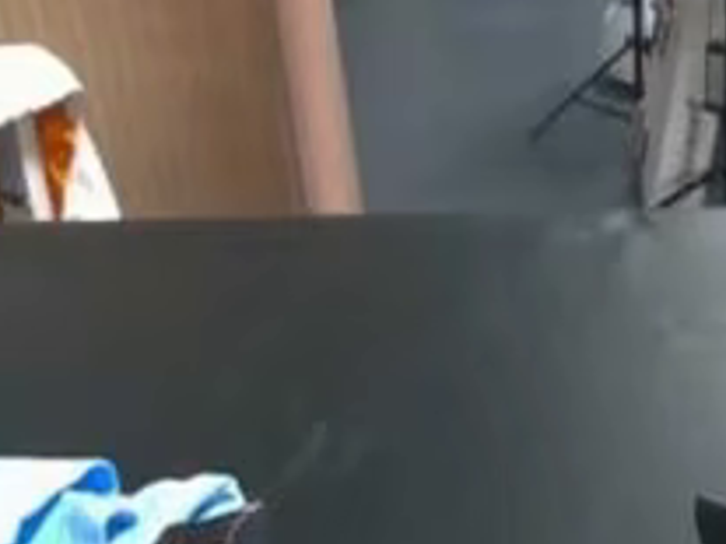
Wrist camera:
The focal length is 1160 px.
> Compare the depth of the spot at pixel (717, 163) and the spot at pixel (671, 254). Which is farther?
The spot at pixel (717, 163).
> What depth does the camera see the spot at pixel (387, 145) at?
359 cm.
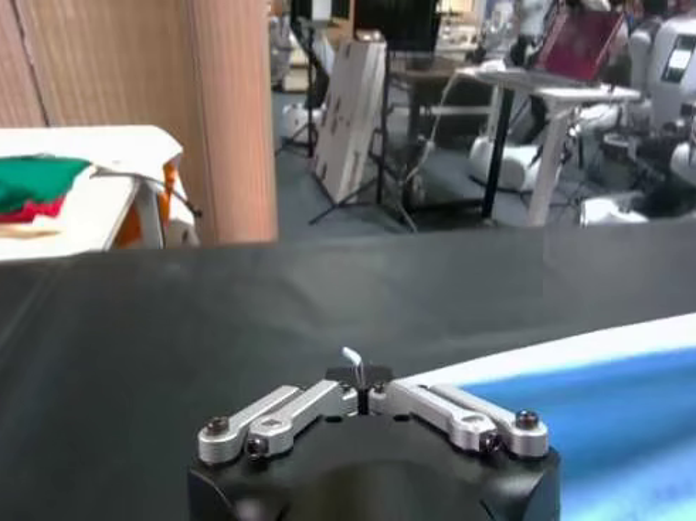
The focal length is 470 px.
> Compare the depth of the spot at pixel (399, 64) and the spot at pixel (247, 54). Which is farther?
The spot at pixel (399, 64).
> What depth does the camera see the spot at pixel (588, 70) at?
161 cm.
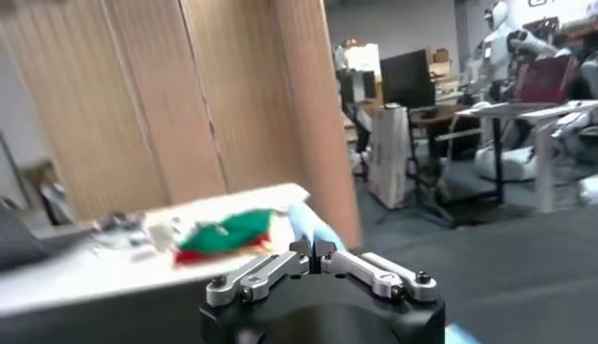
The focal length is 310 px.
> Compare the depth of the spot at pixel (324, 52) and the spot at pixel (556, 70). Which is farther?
The spot at pixel (556, 70).
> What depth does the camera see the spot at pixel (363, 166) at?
365 cm.
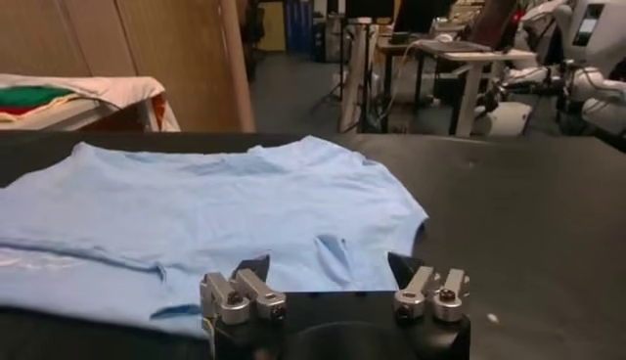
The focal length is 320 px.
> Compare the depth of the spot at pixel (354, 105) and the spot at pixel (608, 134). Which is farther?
The spot at pixel (354, 105).
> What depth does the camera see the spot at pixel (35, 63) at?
186 cm.
